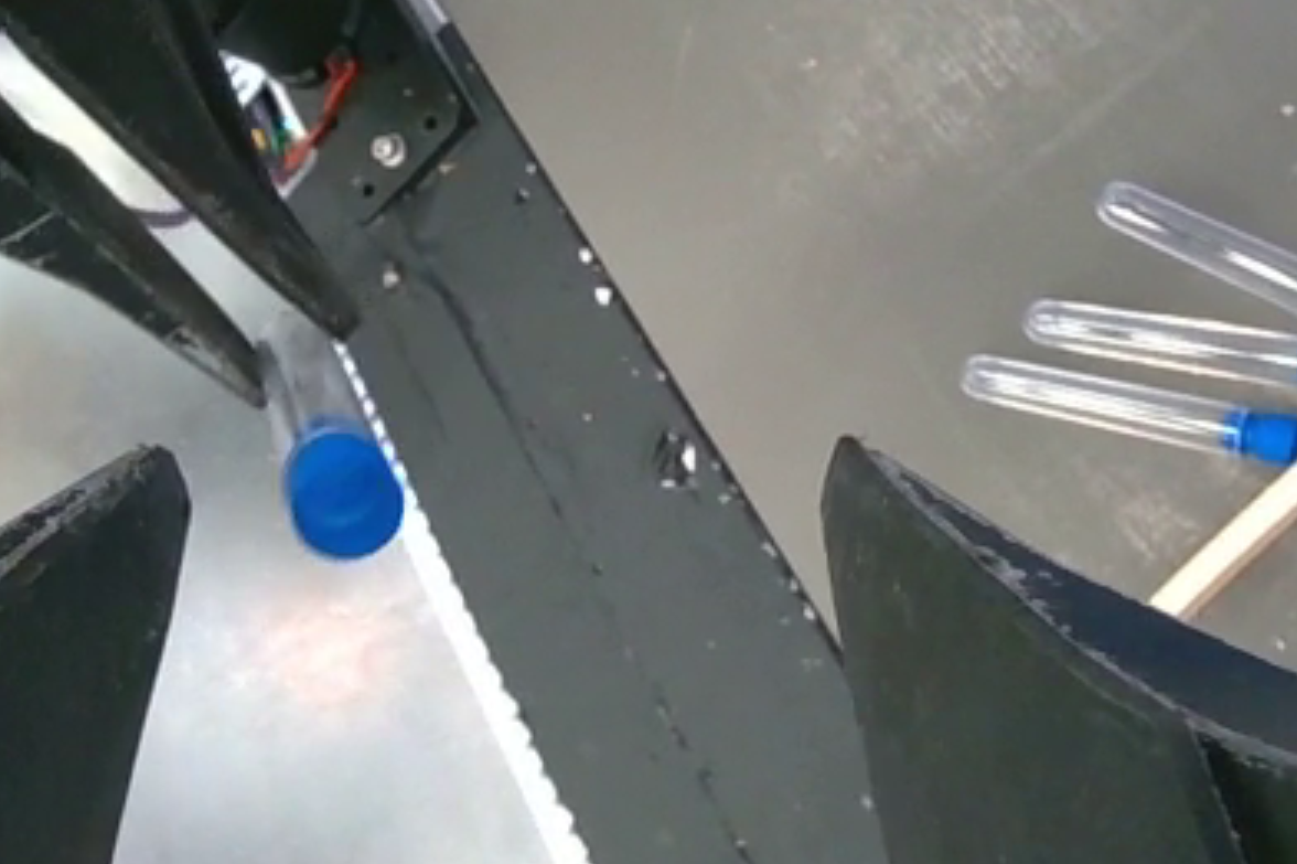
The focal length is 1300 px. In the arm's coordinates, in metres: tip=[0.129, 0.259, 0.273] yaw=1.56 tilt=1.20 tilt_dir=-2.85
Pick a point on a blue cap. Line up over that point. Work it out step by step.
Blue cap: at (342, 484)
Spot straight below the gripper: (1087, 543)
Offset right in the picture ≈ -0.013 m
Offset up in the picture ≈ -0.002 m
Picture right, in the arm's axes = (cos(yaw), sin(yaw)) = (cos(1.56), sin(1.56)) = (0.011, 1.000)
Picture up, in the arm's axes = (-sin(yaw), cos(yaw)) = (-1.000, 0.011)
Move = offset right × picture right + offset up × picture up = -0.013 × (0.011, 1.000) + (-0.002) × (-1.000, 0.011) = (0.002, -0.013) m
Goal = tip + move = (0.129, 0.259) + (0.002, -0.013) = (0.131, 0.246) m
Length of the move = √(0.002² + (-0.013)²) = 0.013 m
Lined up before moving (within 0.02 m)? 0.013 < 0.02, so yes
